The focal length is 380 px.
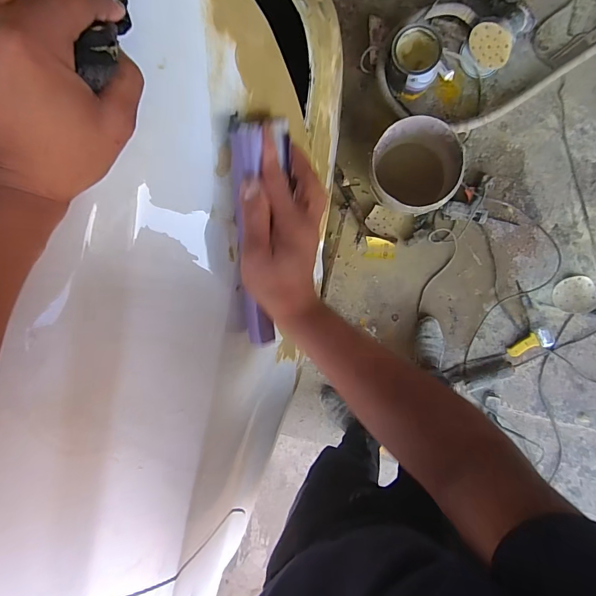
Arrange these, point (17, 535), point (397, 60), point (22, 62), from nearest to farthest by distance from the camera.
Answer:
1. point (22, 62)
2. point (17, 535)
3. point (397, 60)

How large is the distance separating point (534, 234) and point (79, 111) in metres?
1.38

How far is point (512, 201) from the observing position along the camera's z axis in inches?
48.37

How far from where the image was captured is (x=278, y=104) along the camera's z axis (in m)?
0.39

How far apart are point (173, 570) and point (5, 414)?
1.122ft

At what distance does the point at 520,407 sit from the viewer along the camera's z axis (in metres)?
1.29

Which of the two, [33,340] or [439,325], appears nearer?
[33,340]

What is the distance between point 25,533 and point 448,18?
5.189 ft

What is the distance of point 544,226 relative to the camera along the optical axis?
3.948 ft

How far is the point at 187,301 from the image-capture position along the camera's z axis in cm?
38.8

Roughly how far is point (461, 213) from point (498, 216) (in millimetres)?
160

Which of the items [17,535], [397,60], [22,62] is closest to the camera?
[22,62]

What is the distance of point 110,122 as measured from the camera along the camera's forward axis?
0.25 metres

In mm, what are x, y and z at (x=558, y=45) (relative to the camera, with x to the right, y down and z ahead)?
(861, -831, 1157)

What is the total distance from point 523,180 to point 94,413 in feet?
4.53

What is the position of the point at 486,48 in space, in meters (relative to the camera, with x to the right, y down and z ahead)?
(0.609, -0.802, 1.149)

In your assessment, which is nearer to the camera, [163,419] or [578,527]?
[578,527]

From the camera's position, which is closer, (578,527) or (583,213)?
(578,527)

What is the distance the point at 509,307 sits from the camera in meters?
1.25

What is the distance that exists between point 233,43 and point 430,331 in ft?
3.68

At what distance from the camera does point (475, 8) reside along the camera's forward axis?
1.18 meters

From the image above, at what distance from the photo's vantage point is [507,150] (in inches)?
48.15

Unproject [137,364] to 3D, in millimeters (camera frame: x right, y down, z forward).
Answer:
(-154, 64, 381)
